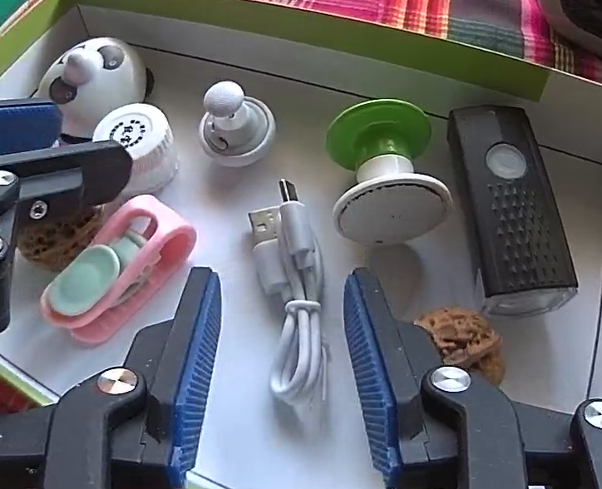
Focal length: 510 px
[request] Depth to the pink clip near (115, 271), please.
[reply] 12.8 cm
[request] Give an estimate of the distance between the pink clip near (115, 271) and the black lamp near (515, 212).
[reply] 10.8 cm
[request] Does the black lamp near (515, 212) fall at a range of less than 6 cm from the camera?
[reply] no
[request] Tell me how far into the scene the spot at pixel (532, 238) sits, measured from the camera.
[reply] 12.7 cm
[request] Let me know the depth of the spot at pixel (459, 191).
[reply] 14.7 cm
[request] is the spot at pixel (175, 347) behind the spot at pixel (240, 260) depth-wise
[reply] no
